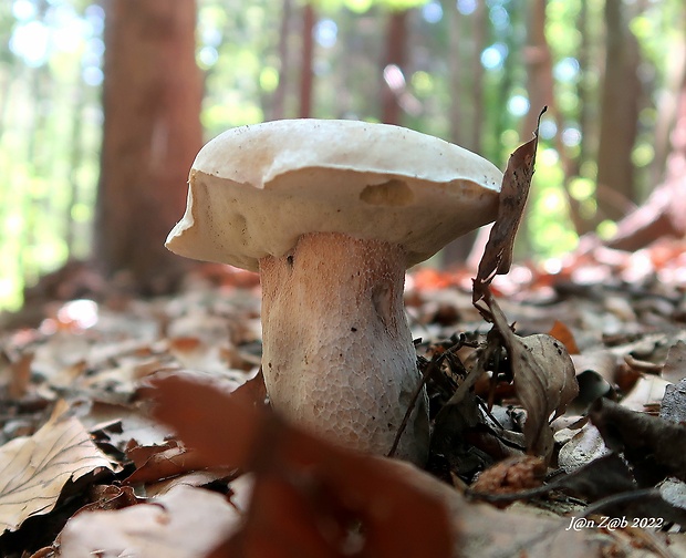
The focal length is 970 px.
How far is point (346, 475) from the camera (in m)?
0.21
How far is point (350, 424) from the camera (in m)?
0.31
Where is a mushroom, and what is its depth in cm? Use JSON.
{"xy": [335, 259], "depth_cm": 31.5}
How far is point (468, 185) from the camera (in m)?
0.28
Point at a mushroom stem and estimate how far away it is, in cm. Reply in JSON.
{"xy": [342, 343], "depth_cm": 31.4}
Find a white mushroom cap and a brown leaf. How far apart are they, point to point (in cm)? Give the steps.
White mushroom cap: at (329, 189), depth ~ 28.4 cm
Brown leaf: at (508, 214), depth ~ 29.5 cm
Offset in the image plane ~ 5.4 cm
Depth offset = 29.5 - 28.4 = 1.1 cm
Distance = sqrt(offset in the image plane**2 + depth offset**2) = sqrt(5.4**2 + 1.1**2) = 5.5 cm
